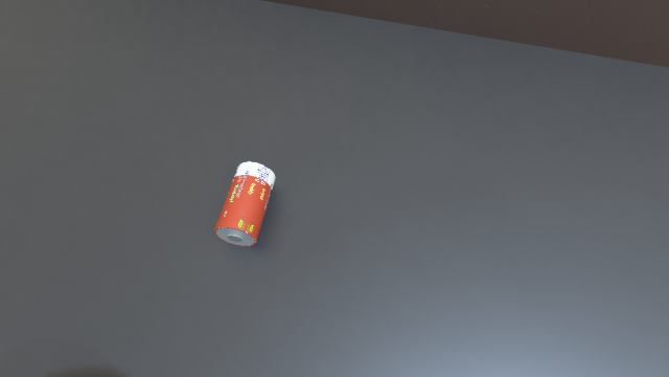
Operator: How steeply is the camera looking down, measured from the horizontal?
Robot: 56°.
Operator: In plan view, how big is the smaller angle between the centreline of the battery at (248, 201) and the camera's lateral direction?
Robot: 81°.
